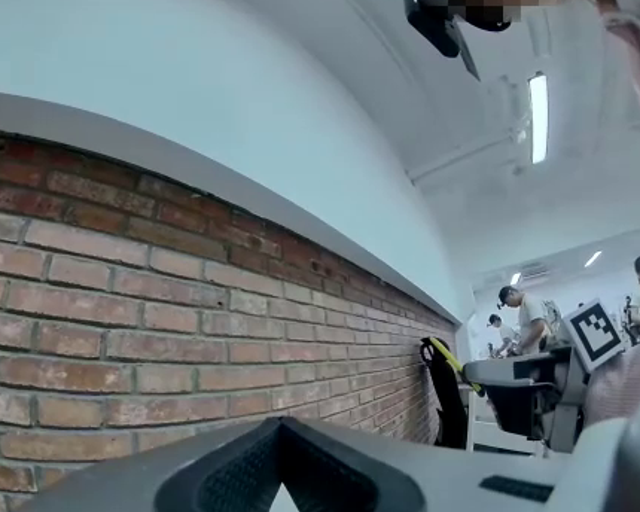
**what is distance between the surface at 411,331 and the surface at 392,154
Measure in centimetres. Format: JSON**
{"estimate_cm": 163.6}

**what is distance between the surface at 340,402 and the surface at 197,232
Measure in centimetres. Format: JSON**
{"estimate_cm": 66.4}

**what is distance between the surface at 134,136 and the surface at 265,179
Measure in centimetres. Format: JSON**
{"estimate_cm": 28.0}

**distance camera the surface at 134,136
Measure in centimetres. Format: JSON**
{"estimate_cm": 30.3}

**Of the surface at 340,402 and the surface at 197,232, which one is farther from the camera? Format: JSON**
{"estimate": "surface at 340,402"}

**Please tell me the depth of the surface at 265,179 as seen from the camera. Measure in centimetres. Format: JSON**
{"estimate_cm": 50.2}

**I need to know which is nearer the camera, the surface at 317,241 or the surface at 392,154. Format: JSON**
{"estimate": "surface at 317,241"}

